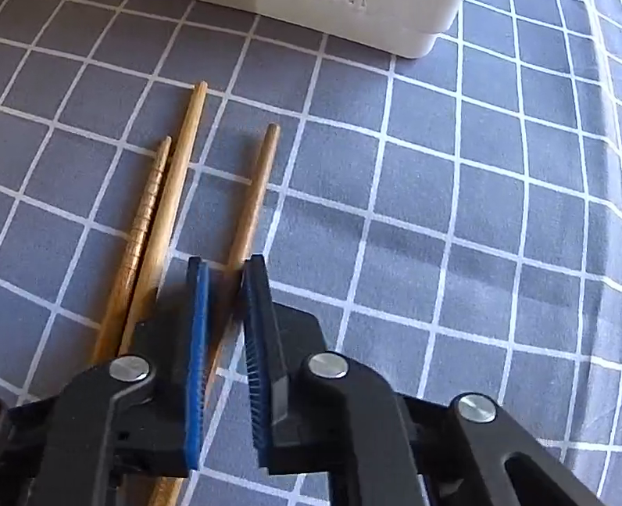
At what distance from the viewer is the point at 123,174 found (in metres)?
0.136

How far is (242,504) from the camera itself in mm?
115

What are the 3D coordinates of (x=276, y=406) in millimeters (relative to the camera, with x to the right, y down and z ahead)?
(-5, 25, 77)

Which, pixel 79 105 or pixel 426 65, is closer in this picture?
pixel 79 105

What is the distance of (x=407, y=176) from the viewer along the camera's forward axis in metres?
0.148

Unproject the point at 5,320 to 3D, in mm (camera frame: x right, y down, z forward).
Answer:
(-86, 23, 119)

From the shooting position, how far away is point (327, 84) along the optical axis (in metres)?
0.155

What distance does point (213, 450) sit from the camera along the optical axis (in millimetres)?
119

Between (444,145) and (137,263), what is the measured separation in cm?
10.3

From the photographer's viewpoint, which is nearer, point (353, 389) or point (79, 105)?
point (353, 389)

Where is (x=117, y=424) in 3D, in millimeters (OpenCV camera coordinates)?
(-30, 29, 70)

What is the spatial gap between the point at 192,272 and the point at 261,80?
0.073 meters

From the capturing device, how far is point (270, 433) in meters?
0.073

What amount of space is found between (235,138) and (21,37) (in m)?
0.097

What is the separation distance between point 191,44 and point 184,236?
0.233 ft

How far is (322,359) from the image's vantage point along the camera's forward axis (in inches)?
3.31

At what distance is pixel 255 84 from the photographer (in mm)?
151

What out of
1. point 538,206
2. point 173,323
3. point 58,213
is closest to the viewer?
point 173,323

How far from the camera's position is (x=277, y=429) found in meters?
0.073

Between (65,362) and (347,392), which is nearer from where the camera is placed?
(347,392)

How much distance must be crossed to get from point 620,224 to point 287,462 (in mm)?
150

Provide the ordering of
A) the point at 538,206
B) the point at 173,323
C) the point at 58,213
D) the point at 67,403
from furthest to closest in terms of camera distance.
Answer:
the point at 538,206 → the point at 58,213 → the point at 173,323 → the point at 67,403

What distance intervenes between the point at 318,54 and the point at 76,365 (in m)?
0.128
